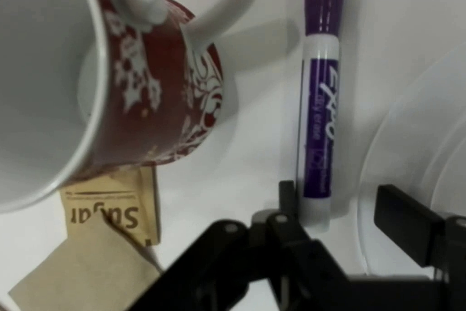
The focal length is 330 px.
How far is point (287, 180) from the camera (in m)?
0.16
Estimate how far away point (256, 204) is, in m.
0.18
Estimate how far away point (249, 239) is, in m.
0.12
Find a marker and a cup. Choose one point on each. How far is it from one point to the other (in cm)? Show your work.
Marker: at (319, 80), depth ≈ 14.8 cm
Cup: at (101, 67), depth ≈ 8.5 cm
Gap across the image ≈ 6.5 cm
Depth gap = 14.8 - 8.5 = 6.3 cm
Straight-line distance = √(gap across the image² + depth gap²) = √(6.5² + 6.3²) = 9.1 cm
